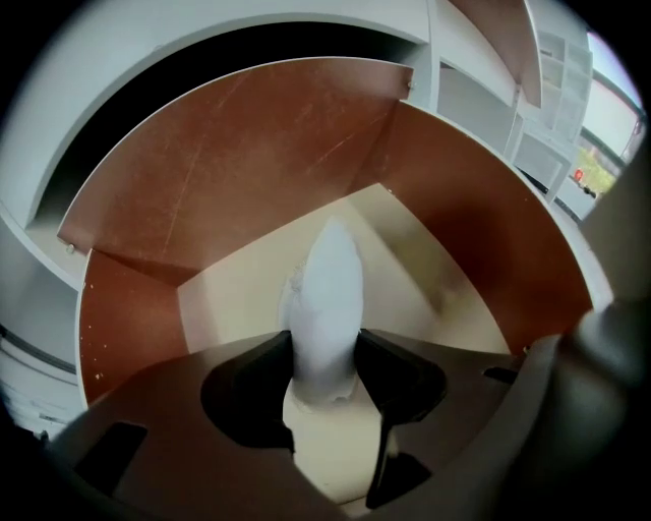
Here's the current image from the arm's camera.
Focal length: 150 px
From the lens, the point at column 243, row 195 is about 0.104 m away.
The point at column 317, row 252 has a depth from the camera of 0.102 m.
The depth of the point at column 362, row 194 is 0.170 m.
